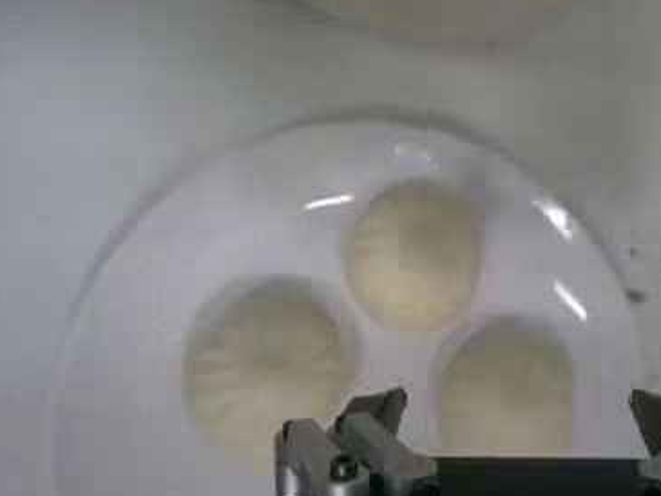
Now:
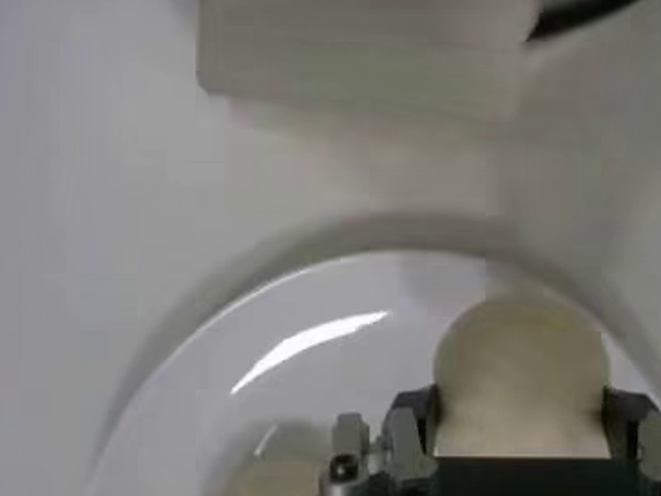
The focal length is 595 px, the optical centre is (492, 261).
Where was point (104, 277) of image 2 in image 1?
[122, 114]
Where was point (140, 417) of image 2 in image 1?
[155, 241]
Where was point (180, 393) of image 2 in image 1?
[198, 222]
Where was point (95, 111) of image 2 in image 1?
out of view
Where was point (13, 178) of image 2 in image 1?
[35, 11]
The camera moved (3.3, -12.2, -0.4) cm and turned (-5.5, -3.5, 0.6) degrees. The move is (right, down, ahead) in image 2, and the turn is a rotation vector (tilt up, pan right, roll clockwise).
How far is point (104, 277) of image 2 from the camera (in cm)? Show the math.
In image 1: (122, 114)
Lens distortion: small
Corrected for the turn = (122, 114) rotated by (5.5, 3.5, -0.6) degrees = (159, 62)
Disparity in y = 62 - 277 = -215 px
Pixels from centre = 62 - 261 = -199 px
Depth = (focal length * move down - pixels from centre * move ahead) / disparity = (595 * (-12.2) - (-199) * (-0.4)) / (-215) = (-7259 - 79.6) / (-215) = -7338.6 / (-215) = 34.1 cm
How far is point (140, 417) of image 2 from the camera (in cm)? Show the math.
In image 1: (155, 241)
Lens distortion: small
Corrected for the turn = (155, 241) rotated by (5.5, 3.5, -0.6) degrees = (199, 188)
Disparity in y = 188 - 417 = -229 px
Pixels from centre = 188 - 261 = -73 px
Depth = (focal length * move down - pixels from centre * move ahead) / disparity = (595 * (-12.2) - (-73) * (-0.4)) / (-229) = (-7259 - 29.2) / (-229) = -7288.2 / (-229) = 31.8 cm
